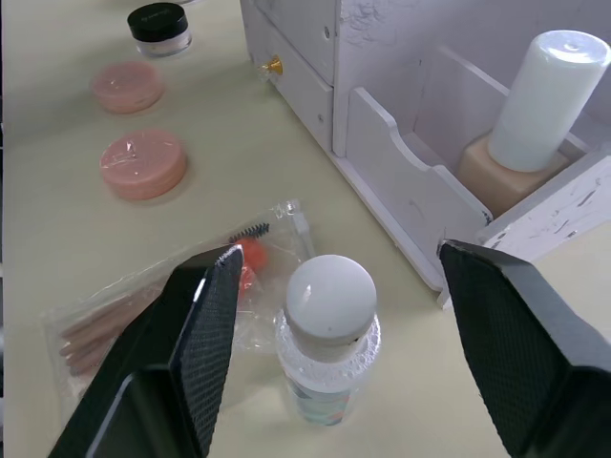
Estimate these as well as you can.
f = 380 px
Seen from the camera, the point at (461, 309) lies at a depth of 9.6 centimeters.
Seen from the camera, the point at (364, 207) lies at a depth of 23.9 centimeters.
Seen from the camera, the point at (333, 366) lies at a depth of 10.9 centimeters.
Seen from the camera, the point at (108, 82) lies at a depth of 30.4 centimeters.
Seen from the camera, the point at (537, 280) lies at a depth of 7.2 centimeters.
